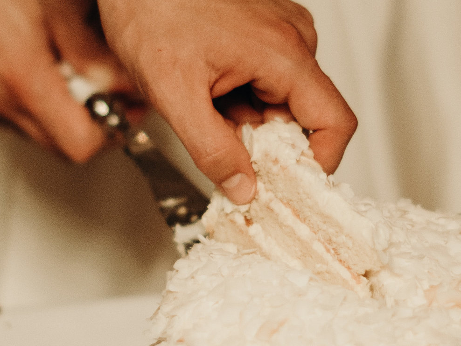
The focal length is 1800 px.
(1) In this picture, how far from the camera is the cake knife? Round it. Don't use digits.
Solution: one hundred four centimetres
